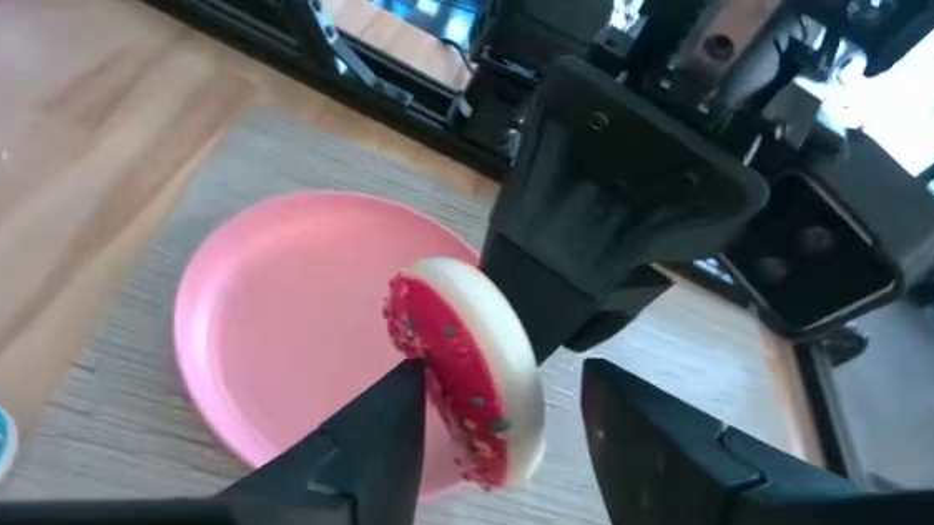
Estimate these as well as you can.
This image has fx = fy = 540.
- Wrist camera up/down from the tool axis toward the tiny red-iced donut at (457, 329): Up
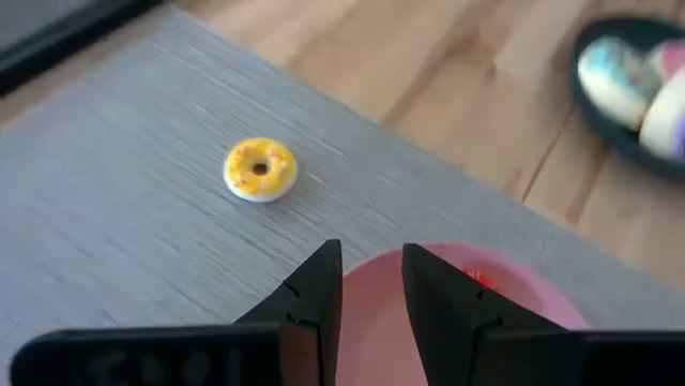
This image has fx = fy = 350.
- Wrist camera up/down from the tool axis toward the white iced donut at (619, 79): Up
